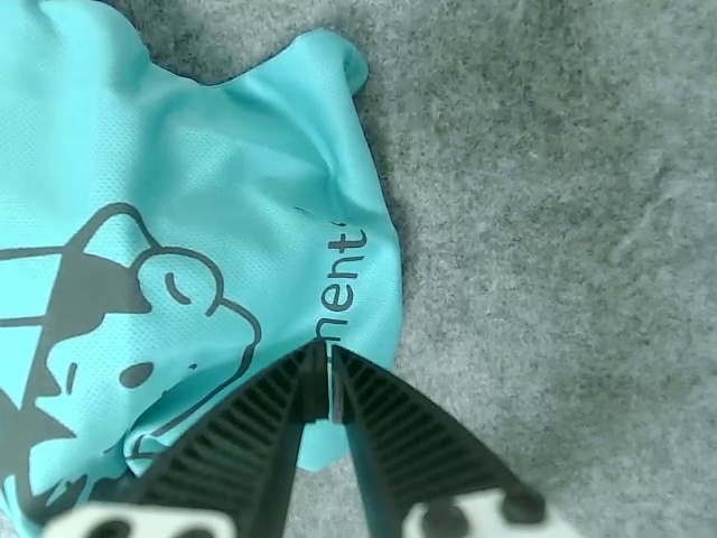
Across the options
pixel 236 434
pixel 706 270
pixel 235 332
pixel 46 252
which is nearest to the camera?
pixel 236 434

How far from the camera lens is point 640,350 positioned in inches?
9.31

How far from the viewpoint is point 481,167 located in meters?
0.22

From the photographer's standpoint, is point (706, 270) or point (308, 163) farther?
point (706, 270)

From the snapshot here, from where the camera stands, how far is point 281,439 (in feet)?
0.32

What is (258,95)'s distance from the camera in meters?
0.20

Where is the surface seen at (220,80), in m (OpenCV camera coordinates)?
(-0.057, -0.080, 0.213)

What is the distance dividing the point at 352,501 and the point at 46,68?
228 mm

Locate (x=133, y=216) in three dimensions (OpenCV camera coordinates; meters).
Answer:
(-0.068, -0.016, 0.155)

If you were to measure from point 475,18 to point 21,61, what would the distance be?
164 millimetres

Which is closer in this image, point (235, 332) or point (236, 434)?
point (236, 434)

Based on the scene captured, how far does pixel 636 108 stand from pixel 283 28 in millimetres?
149

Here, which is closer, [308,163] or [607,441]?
[308,163]

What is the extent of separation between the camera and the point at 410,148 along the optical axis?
218mm

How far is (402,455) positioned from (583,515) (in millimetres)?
218

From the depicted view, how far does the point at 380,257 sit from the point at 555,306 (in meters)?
0.09

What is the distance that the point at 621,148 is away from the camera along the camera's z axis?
21.5 cm

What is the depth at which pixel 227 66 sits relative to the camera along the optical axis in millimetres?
212

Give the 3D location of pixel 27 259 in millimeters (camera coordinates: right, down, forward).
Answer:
(-97, -3, 149)

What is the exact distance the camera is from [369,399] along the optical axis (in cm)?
10.9

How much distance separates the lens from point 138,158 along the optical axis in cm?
15.8

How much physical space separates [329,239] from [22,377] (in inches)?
4.25

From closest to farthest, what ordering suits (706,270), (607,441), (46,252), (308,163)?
1. (46,252)
2. (308,163)
3. (706,270)
4. (607,441)
